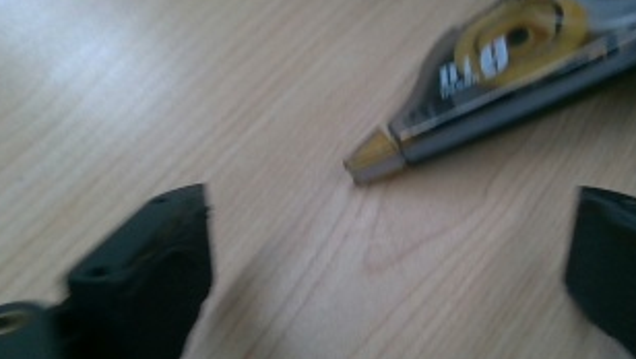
### Can you tell how far point x=537, y=283 is from the camera? Report lengths in meters.
0.097 m.

### Can you tell how far point x=517, y=318 is from the camera? Report lengths in meters.
0.094 m.

### Can you tell how far point x=368, y=1 is from the camera? Report lengths in meters.
0.154 m.

### Can you tell how far point x=345, y=48 is from the camera? Report lengths in meters.
0.144 m.

